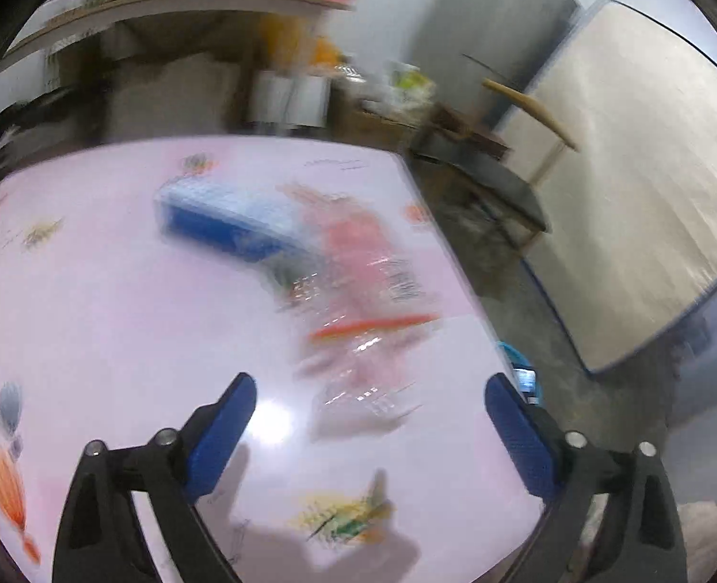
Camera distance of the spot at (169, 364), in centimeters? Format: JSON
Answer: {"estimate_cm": 18.7}
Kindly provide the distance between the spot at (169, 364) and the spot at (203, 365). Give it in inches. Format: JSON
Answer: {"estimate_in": 1.1}
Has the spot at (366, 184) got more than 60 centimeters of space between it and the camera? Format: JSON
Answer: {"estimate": false}
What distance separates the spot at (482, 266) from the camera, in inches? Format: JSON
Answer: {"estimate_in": 48.4}
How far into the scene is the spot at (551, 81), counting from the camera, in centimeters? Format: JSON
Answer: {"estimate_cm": 104.4}
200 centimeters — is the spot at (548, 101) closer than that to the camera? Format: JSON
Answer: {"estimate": true}
